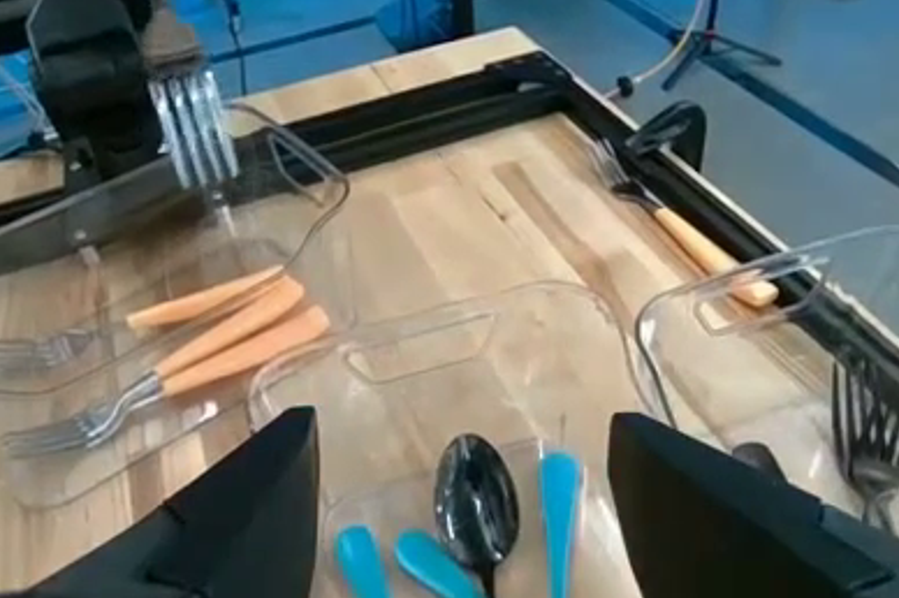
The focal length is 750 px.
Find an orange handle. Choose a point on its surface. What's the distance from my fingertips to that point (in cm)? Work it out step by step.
Where the fingertips would meet: at (486, 436), depth ≈ 10.9 cm
Orange handle: at (309, 323), depth ≈ 49.3 cm
Ahead = object depth − fingertip depth = 49.3 − 10.9 = 38.4 cm
Right of the fingertips ≈ -7.9 cm
Down from the fingertips ≈ -0.9 cm
Total distance = √(ahead² + right² + down²) = √(38.4² + (-7.9)² + (-0.9)²) = 39.2 cm
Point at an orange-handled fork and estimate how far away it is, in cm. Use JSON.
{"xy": [242, 344], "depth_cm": 48.1}
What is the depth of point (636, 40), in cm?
263.0
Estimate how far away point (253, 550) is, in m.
0.069
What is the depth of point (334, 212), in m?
0.572
